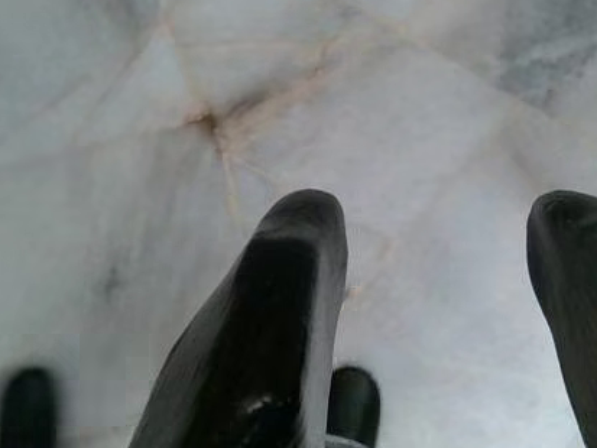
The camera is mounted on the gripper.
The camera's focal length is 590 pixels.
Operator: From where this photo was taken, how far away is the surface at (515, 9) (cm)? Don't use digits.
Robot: seventy centimetres
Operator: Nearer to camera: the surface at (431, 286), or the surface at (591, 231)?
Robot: the surface at (591, 231)
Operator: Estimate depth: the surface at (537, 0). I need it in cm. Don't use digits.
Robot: seventy centimetres
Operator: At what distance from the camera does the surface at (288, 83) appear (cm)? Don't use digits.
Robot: seventy-one centimetres
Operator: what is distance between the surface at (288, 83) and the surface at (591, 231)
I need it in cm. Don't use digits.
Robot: sixty-six centimetres
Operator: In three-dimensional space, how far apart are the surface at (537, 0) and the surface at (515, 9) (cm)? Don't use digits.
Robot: three centimetres
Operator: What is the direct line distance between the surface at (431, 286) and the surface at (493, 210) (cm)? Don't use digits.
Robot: twelve centimetres
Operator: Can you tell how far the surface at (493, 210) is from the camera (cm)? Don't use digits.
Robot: sixty-six centimetres
